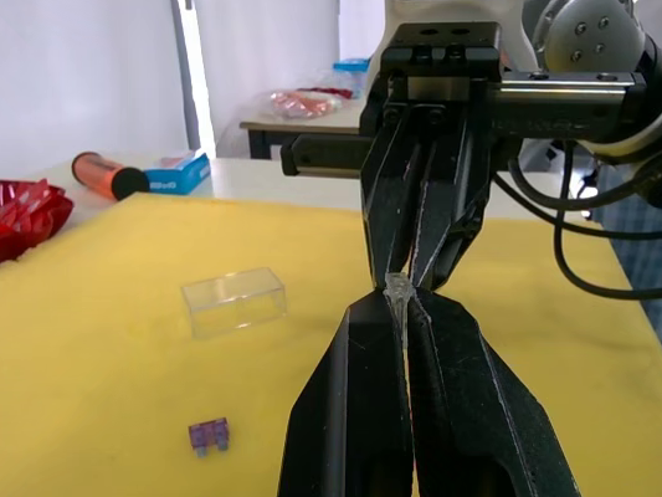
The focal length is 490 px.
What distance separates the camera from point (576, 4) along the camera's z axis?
0.22 metres

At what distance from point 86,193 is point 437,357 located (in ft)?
2.25

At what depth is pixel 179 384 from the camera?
28.1 cm

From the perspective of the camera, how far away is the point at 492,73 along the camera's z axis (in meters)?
0.15

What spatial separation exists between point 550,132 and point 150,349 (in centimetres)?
26.2

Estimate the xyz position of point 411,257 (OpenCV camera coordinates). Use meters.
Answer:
(0.019, 0.002, 0.114)

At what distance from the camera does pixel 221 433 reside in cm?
23.9

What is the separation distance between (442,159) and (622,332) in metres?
0.25

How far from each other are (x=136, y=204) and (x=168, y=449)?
39.8 cm

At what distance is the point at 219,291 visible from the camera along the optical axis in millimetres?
352

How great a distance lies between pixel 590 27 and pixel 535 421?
0.23 m

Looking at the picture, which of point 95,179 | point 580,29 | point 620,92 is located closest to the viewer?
point 620,92

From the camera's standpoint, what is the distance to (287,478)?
6.1 cm

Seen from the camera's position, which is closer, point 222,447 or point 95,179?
point 222,447

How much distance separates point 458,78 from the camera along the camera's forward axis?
0.15m

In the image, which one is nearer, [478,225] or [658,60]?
[478,225]

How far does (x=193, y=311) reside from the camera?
327 mm

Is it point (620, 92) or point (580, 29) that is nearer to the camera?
point (620, 92)

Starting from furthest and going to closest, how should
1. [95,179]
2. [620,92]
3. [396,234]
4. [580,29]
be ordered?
[95,179] > [580,29] > [620,92] > [396,234]

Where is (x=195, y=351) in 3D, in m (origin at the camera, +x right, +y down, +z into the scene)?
(-0.085, 0.064, 0.309)

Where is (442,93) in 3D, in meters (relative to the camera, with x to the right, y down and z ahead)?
(0.036, -0.050, 0.157)

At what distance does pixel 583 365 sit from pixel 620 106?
0.18 m

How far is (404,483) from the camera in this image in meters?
0.06
